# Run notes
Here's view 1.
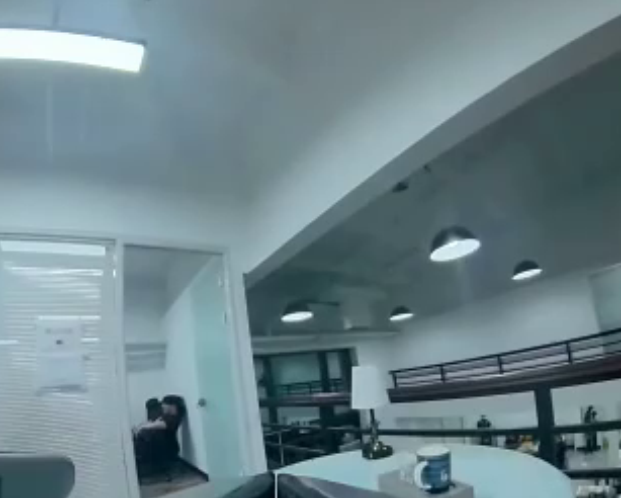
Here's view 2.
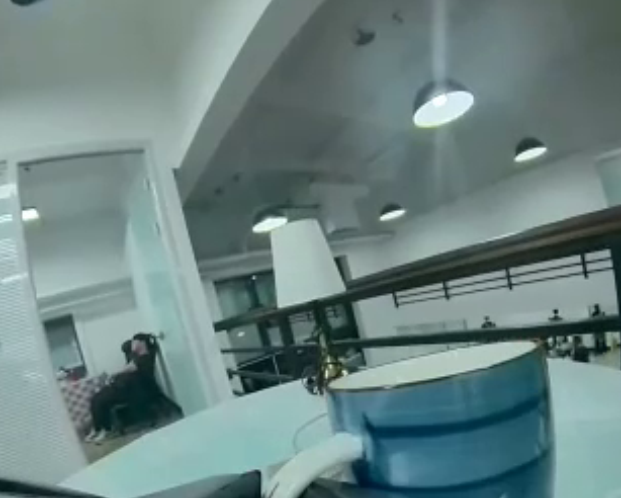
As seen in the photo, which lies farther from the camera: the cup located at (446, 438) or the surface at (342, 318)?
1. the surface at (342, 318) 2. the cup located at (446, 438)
1
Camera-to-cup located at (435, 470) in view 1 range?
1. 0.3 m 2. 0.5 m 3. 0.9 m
2
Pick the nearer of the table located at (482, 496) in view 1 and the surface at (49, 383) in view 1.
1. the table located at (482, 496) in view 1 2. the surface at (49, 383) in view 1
1
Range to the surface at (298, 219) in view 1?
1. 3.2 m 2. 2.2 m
2
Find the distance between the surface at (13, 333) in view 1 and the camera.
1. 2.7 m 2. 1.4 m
2
